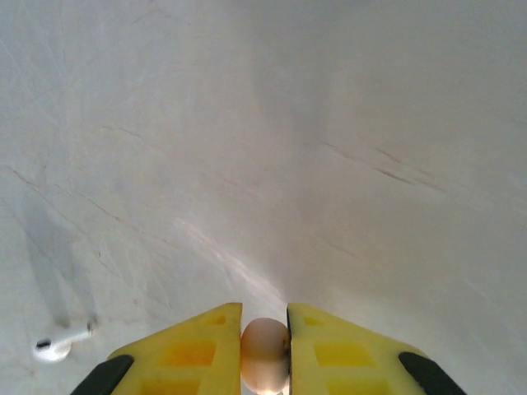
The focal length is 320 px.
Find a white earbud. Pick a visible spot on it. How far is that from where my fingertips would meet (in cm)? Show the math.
Where the fingertips would meet: at (264, 320), depth ~ 9.3 cm
White earbud: at (52, 349), depth ~ 14.1 cm
Forward = object depth - fingertip depth = 14.1 - 9.3 = 4.8 cm
Right of the fingertips ~ -9.3 cm
Down from the fingertips ~ 3.1 cm
Total distance = sqrt(forward**2 + right**2 + down**2) = sqrt(4.8**2 + (-9.3)**2 + 3.1**2) = 10.9 cm
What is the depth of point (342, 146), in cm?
9.5
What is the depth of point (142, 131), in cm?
11.6
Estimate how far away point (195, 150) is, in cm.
11.0
